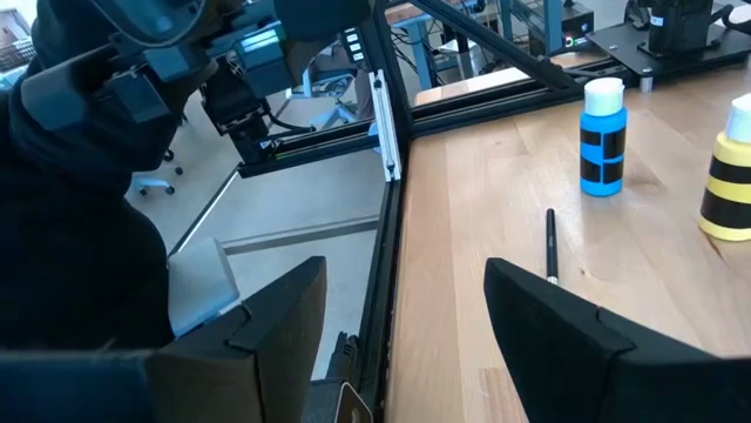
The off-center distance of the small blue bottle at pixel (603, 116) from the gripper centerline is 17.3 cm to the right.
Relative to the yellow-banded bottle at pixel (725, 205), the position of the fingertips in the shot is lower.
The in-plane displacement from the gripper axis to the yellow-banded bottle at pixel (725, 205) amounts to 22.5 cm to the right and 3.1 cm down.
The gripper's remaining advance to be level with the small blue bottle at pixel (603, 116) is 21.5 cm.
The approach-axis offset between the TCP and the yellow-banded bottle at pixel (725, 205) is 14.3 cm.
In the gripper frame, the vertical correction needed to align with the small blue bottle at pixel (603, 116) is 1.8 cm up.
